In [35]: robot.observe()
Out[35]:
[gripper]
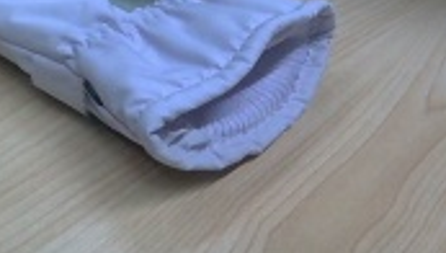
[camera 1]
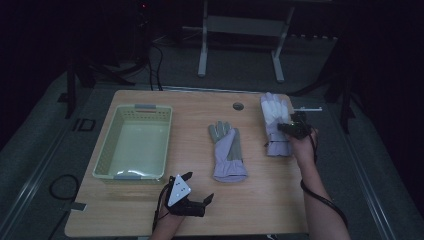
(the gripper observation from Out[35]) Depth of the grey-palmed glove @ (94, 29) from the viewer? approximately 19.8 cm
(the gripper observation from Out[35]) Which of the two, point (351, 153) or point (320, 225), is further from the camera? point (351, 153)
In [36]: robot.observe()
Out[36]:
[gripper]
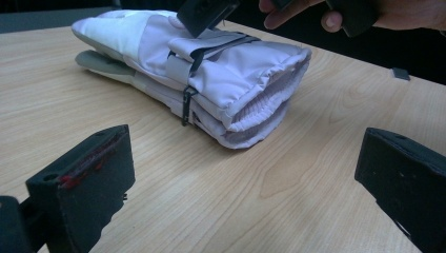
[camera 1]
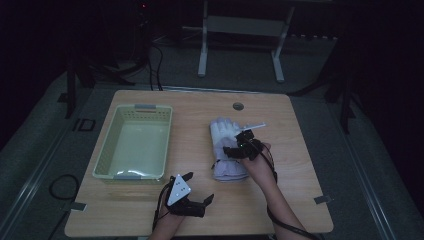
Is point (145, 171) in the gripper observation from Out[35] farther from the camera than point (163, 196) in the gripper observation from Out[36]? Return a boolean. true
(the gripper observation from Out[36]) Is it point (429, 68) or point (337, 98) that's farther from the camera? point (429, 68)
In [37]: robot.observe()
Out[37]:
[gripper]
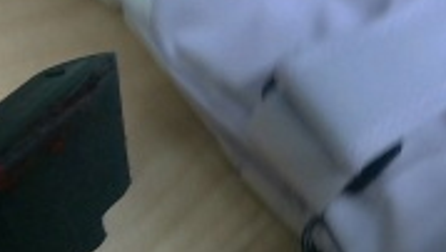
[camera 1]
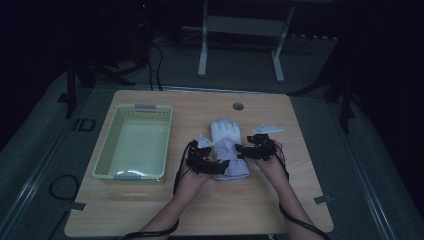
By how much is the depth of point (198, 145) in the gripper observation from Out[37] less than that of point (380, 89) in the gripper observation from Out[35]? 7.8 cm
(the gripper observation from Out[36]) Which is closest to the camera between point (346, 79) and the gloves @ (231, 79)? the gloves @ (231, 79)
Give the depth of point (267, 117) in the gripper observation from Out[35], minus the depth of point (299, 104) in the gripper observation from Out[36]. -5.3 cm
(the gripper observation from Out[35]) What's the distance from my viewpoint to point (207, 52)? approximately 19.6 cm
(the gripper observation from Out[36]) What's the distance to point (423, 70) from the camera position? approximately 38.6 cm
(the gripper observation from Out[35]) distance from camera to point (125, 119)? approximately 17.4 cm
